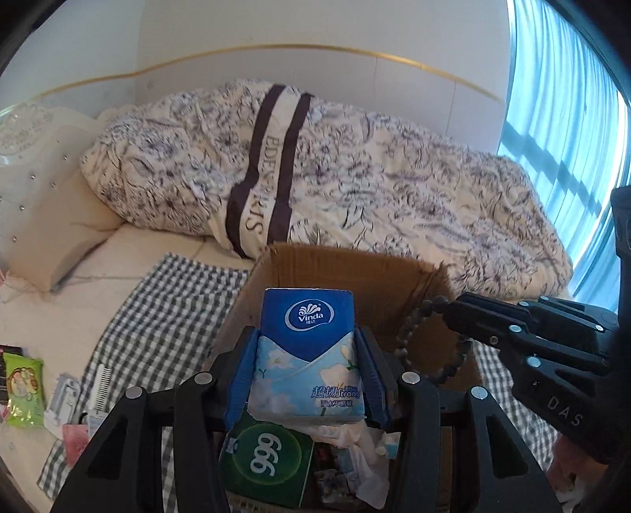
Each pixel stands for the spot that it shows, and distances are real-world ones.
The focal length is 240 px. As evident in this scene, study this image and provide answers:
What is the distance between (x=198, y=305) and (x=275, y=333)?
311 millimetres

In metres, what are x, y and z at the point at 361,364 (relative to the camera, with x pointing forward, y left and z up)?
(0.100, -0.025, -0.041)

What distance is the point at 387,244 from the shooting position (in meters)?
0.440

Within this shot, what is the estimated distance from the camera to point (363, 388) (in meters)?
0.100

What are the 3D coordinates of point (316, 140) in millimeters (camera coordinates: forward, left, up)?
(589, -29, 352)

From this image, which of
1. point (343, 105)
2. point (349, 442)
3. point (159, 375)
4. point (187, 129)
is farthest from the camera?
point (343, 105)

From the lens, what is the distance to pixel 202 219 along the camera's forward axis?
451 millimetres

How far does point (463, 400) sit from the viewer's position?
65 millimetres

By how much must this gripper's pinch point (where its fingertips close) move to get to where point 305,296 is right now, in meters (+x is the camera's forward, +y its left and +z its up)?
(0.002, 0.000, 0.021)

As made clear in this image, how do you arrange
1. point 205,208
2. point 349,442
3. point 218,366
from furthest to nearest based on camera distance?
point 205,208, point 349,442, point 218,366

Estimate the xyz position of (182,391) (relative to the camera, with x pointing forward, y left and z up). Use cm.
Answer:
(6.8, 4.2, -4.1)

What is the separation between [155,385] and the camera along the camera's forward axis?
0.261 metres

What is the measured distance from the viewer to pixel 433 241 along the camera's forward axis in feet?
1.440

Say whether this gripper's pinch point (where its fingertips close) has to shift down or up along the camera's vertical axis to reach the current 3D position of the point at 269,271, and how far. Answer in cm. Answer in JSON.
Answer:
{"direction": "up", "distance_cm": 3.4}

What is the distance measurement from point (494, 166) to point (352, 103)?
0.679 meters

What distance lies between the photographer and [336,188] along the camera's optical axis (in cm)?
56.6

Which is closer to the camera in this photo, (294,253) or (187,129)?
(294,253)

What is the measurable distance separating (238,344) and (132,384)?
0.954 ft

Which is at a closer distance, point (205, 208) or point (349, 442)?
point (349, 442)

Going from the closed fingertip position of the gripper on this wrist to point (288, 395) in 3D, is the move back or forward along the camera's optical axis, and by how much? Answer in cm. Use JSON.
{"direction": "back", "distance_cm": 3.5}

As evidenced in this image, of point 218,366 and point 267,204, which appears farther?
point 267,204

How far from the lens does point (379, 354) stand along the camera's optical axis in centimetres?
9.4

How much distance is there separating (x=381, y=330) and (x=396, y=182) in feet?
1.355

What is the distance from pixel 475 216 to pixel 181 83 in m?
1.447

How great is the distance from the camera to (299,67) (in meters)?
0.824

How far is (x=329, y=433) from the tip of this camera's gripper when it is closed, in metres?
0.108

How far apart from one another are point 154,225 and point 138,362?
367 millimetres
